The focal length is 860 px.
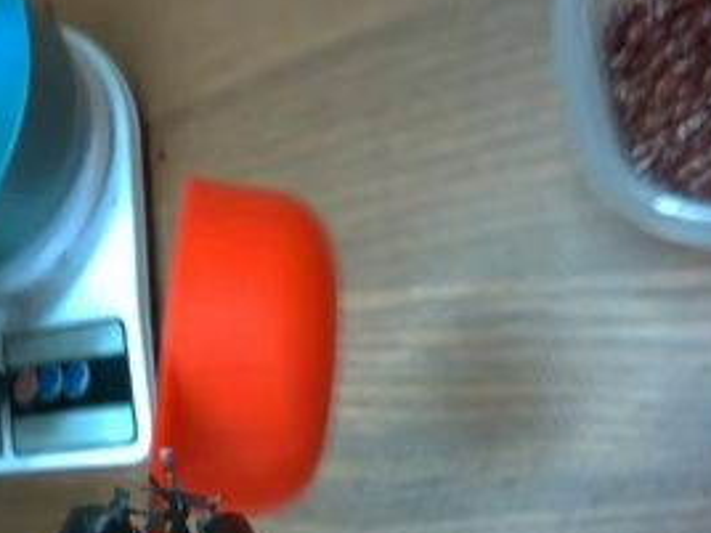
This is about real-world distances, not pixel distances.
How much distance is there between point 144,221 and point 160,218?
0.036 feet

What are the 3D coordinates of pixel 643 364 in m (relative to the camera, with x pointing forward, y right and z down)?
(0.322, 0.096, 0.033)

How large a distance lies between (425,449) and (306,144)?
0.136 meters

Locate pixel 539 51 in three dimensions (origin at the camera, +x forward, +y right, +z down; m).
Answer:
(0.353, 0.070, -0.084)

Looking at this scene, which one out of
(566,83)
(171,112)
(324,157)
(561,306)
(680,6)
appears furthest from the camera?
(171,112)

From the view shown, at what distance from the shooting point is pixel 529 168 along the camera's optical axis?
34.6cm

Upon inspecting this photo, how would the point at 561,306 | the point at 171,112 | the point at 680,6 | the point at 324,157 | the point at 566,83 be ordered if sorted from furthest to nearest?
the point at 171,112
the point at 324,157
the point at 561,306
the point at 680,6
the point at 566,83

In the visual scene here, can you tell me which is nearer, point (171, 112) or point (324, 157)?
point (324, 157)

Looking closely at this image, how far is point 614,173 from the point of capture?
265 millimetres

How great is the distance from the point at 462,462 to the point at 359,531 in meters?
0.048

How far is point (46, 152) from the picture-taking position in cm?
32.0

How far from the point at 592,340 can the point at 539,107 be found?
0.299 feet

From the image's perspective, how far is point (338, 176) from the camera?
36.8cm

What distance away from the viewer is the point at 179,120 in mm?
396

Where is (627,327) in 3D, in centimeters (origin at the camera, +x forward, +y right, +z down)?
(32.6, 9.3, 2.1)

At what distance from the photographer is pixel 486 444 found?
1.090 feet

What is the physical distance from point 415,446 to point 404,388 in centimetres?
2.2

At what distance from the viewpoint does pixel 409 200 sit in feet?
1.172

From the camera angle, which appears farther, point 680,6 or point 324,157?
point 324,157

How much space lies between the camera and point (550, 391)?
0.329m

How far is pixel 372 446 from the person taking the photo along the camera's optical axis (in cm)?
34.4

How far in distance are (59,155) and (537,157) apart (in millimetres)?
186

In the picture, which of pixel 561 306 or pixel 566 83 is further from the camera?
pixel 561 306
